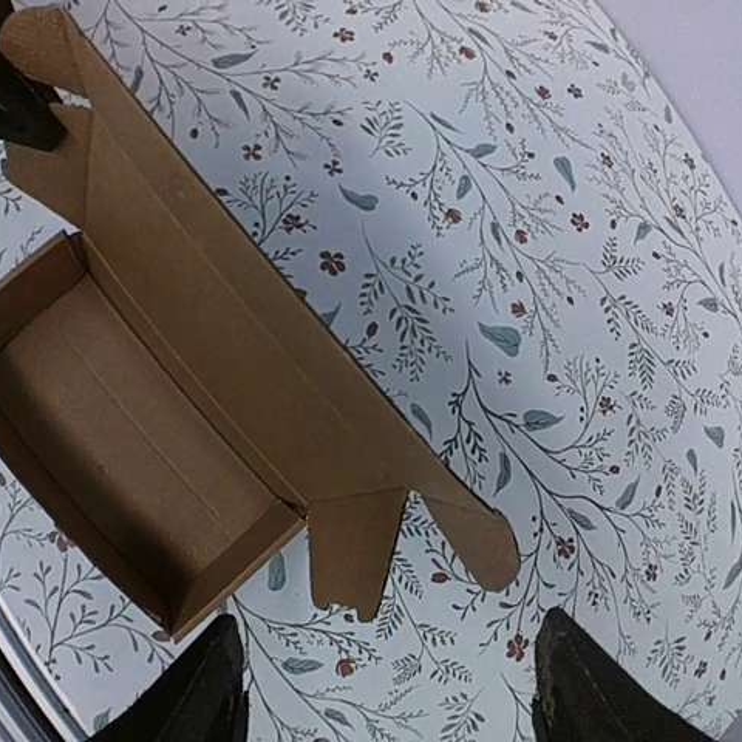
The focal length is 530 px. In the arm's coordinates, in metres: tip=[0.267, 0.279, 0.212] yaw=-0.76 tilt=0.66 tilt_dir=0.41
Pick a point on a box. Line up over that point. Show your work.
Box: pixel (133, 418)
Where the gripper would land: (293, 533)
Gap right in the image ≈ -0.084 m
Gap up in the image ≈ 0.057 m
Image right, in the arm's axes = (cos(yaw), sin(yaw)) = (cos(-0.76), sin(-0.76)) = (0.725, -0.689)
Image up, in the arm's axes = (-sin(yaw), cos(yaw)) = (0.689, 0.725)
Move = gap right × image right + gap up × image up = -0.084 × (0.725, -0.689) + 0.057 × (0.689, 0.725) = (-0.022, 0.099) m
Goal = tip + move = (0.267, 0.279) + (-0.022, 0.099) = (0.245, 0.378) m
Length of the move = √((-0.022)² + 0.099²) = 0.101 m
Lined up before moving (within 0.02 m)? 0.101 ≥ 0.02, so no
